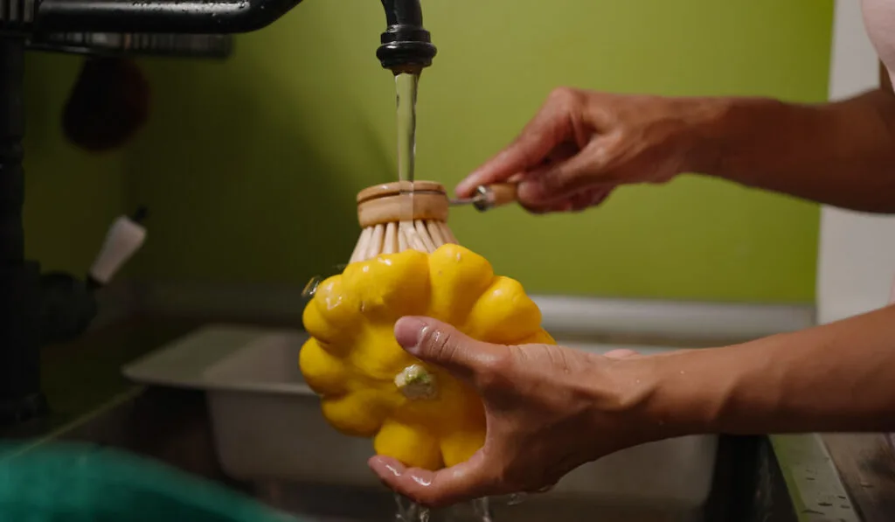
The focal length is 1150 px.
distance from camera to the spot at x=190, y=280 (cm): 107.4
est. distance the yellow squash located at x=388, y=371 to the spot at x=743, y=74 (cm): 48.7
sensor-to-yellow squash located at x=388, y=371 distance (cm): 64.3
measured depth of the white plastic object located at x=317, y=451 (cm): 82.6
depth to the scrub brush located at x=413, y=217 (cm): 68.4
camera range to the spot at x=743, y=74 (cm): 97.3
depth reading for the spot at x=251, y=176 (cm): 104.1
